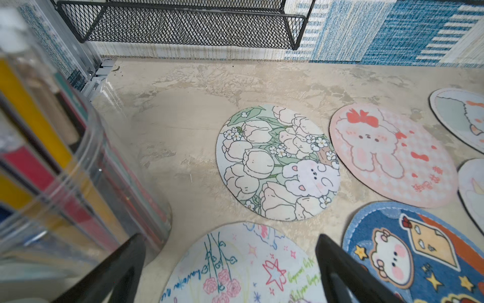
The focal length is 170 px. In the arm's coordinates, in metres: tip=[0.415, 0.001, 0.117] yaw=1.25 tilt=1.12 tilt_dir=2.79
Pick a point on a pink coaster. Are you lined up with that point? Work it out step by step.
Pink coaster: pixel (392, 155)
Where the gripper would land, going straight down: (229, 261)
Offset right in the image ≈ 0.240 m
Offset up in the image ≈ 0.124 m
Image right, in the arm's axes = (cos(yaw), sin(yaw)) = (cos(1.25), sin(1.25)) = (0.315, 0.949)
Image up, in the arm's axes = (-sin(yaw), cos(yaw)) = (-0.949, 0.315)
Move = offset right · image right + offset up · image up = 0.240 · (0.315, 0.949) + 0.124 · (-0.949, 0.315) = (-0.042, 0.267) m
Goal = tip + move = (0.415, 0.001) + (-0.042, 0.267) = (0.373, 0.268) m
Length of the move = √((-0.042)² + 0.267²) = 0.270 m
Lined up (within 0.02 m)? 0.270 ≥ 0.02, so no
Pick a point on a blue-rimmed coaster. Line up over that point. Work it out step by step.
Blue-rimmed coaster: pixel (424, 260)
Where the gripper would land, going straight down: (229, 261)
Offset right in the image ≈ 0.208 m
Offset up in the image ≈ 0.001 m
Image right, in the arm's axes = (cos(yaw), sin(yaw)) = (cos(1.25), sin(1.25)) = (0.315, 0.949)
Image up, in the arm's axes = (-sin(yaw), cos(yaw)) = (-0.949, 0.315)
Move = offset right · image right + offset up · image up = 0.208 · (0.315, 0.949) + 0.001 · (-0.949, 0.315) = (0.065, 0.198) m
Goal = tip + move = (0.415, 0.001) + (0.065, 0.198) = (0.480, 0.199) m
Length of the move = √(0.065² + 0.198²) = 0.208 m
Lined up to begin with (within 0.02 m)? 0.208 ≥ 0.02, so no
